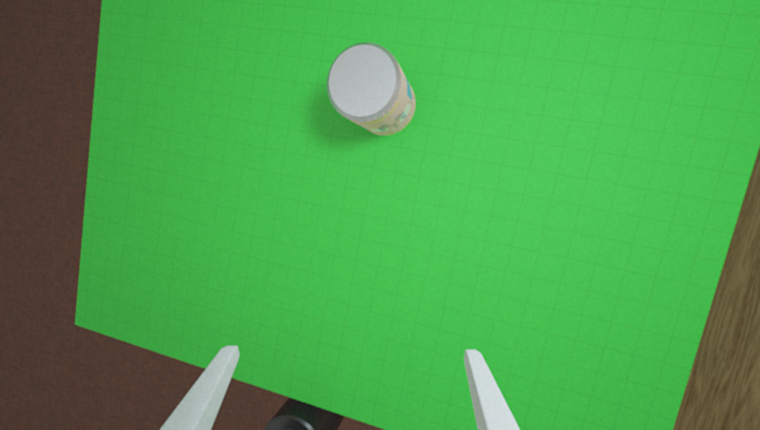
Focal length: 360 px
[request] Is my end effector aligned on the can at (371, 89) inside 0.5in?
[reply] no
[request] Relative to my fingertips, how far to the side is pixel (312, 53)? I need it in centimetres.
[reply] left 8.6cm
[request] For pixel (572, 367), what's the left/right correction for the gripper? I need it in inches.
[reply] right 9.0in
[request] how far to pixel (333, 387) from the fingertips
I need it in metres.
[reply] 0.436m
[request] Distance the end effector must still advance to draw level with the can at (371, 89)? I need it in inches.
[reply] 11.0in
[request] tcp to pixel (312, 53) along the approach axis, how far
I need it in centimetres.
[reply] 43.1cm
